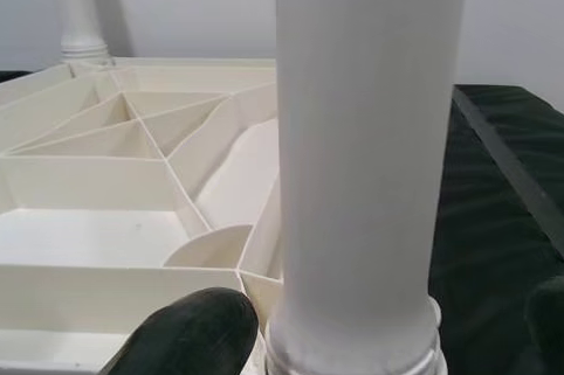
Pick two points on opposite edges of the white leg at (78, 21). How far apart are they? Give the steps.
True size ≈ 4.2 cm
Endpoints: (61, 23), (97, 20)
Size in the image = √((97 − 61)² + (23 − 20)²) = 36 px
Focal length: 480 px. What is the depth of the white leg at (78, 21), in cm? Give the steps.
Distance from the camera = focal length × true size ÷ size in the image = 480 × 4.2 ÷ 36 = 56.0 cm
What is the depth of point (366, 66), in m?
0.077
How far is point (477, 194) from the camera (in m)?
0.308
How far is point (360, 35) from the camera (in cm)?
7.5
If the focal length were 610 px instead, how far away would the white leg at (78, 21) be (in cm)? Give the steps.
Distance from the camera = focal length × true size ÷ size in the image = 610 × 4.2 ÷ 36 = 71.2 cm
